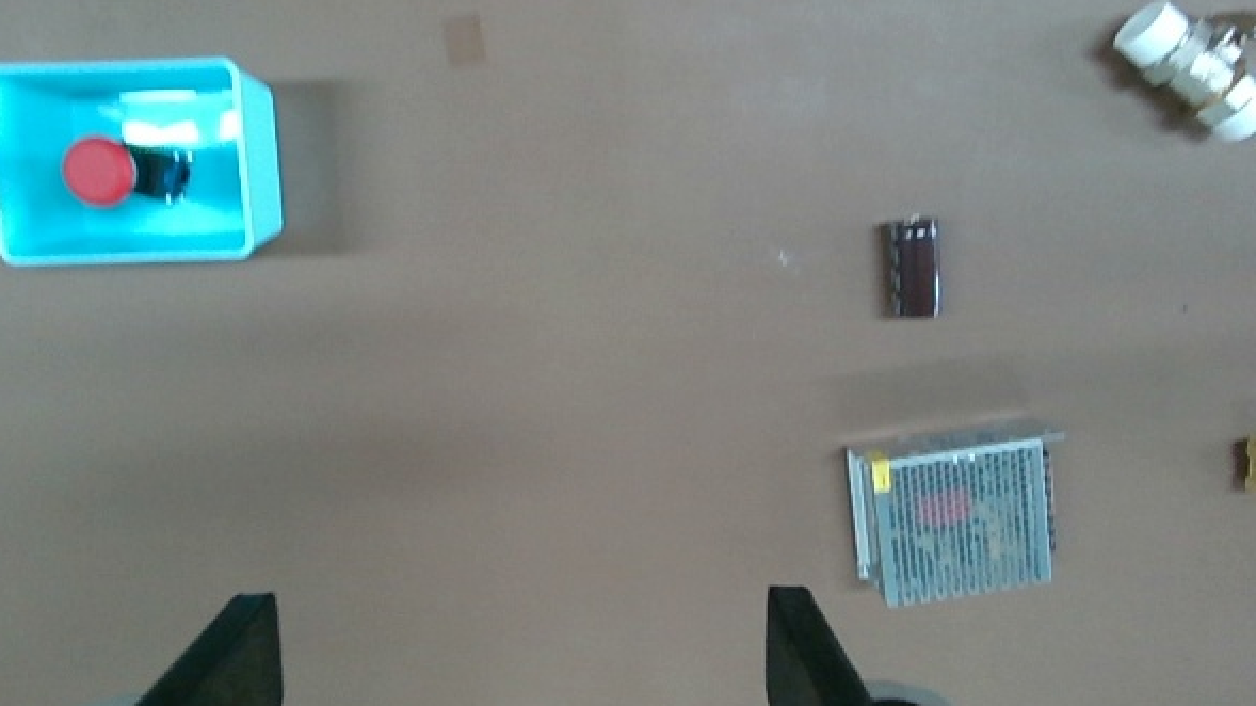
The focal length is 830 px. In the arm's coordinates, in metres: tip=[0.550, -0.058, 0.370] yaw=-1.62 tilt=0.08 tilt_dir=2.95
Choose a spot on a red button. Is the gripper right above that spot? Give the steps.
Red button: pixel (97, 169)
Going straight down, the gripper lands at: (571, 293)
Offset right in the image ≈ -0.256 m
Offset up in the image ≈ 0.087 m
Image right, in the arm's axes = (cos(yaw), sin(yaw)) = (cos(-1.62), sin(-1.62)) = (-0.049, -0.999)
Image up, in the arm's axes = (-sin(yaw), cos(yaw)) = (0.999, -0.049)
Move = offset right * image right + offset up * image up = -0.256 * (-0.049, -0.999) + 0.087 * (0.999, -0.049) = (0.099, 0.251) m
Goal = tip + move = (0.550, -0.058) + (0.099, 0.251) = (0.649, 0.193) m
Length of the move = sqrt(0.099^2 + 0.251^2) = 0.270 m
Lined up (within 0.02 m)? 0.270 >= 0.02, so no
